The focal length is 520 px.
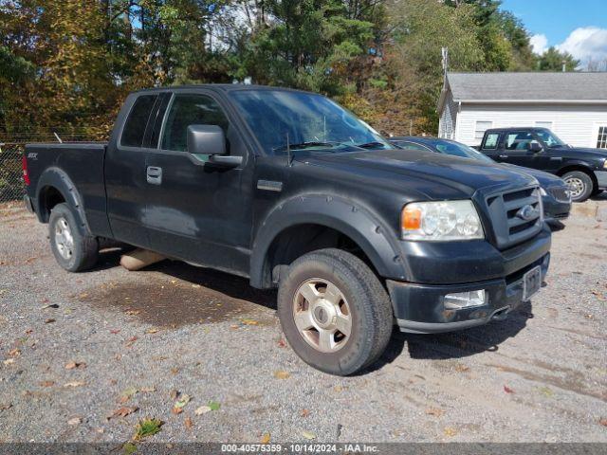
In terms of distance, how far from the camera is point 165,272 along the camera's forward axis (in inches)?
247

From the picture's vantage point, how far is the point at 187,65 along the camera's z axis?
20.9 metres

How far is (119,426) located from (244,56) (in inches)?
854

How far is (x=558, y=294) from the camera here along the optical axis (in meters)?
5.42

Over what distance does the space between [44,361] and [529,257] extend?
3.54m

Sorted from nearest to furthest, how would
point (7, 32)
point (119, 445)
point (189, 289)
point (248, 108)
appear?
1. point (119, 445)
2. point (248, 108)
3. point (189, 289)
4. point (7, 32)

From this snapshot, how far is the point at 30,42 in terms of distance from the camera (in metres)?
12.6

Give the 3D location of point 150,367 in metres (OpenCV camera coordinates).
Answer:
(-1.10, 1.00, 3.76)

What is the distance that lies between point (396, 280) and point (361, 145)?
1550 millimetres

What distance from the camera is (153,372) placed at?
3.68m

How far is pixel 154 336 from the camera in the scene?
14.1 feet

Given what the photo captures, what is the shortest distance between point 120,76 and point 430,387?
1720cm

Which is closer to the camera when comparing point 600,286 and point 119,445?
point 119,445

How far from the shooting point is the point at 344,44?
94.3 feet

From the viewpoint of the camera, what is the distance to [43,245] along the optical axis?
7.91 metres

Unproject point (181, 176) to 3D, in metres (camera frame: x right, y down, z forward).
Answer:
(-1.01, -0.42, 4.33)

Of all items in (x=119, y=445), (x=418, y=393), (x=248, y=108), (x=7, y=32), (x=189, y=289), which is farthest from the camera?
(x=7, y=32)

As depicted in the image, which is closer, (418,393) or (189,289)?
(418,393)

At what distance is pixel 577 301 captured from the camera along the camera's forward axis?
518cm

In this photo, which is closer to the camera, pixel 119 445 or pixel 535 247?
pixel 119 445

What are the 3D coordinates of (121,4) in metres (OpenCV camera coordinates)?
(-6.21, -7.64, 17.91)

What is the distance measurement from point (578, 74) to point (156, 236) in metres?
26.8

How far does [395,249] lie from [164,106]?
271 centimetres
